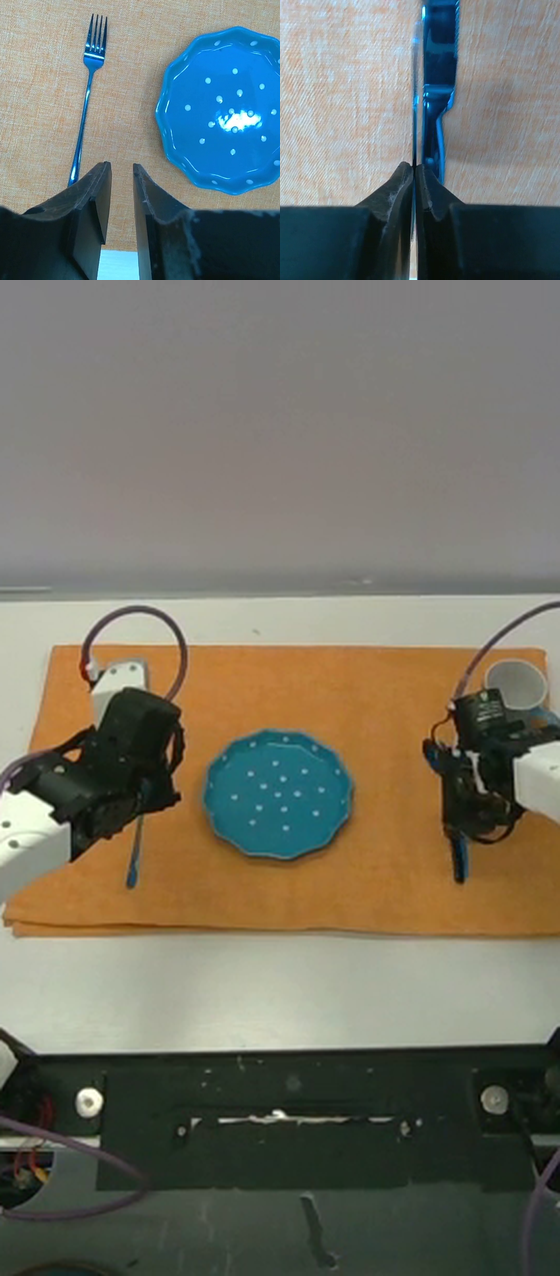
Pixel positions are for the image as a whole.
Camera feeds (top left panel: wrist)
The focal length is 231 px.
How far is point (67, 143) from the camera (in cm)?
27.4
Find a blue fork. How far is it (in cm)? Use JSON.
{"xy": [90, 86], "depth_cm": 27.3}
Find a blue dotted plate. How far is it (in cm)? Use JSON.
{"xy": [236, 109], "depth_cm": 28.8}
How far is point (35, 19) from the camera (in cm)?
26.1
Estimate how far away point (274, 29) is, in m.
0.288
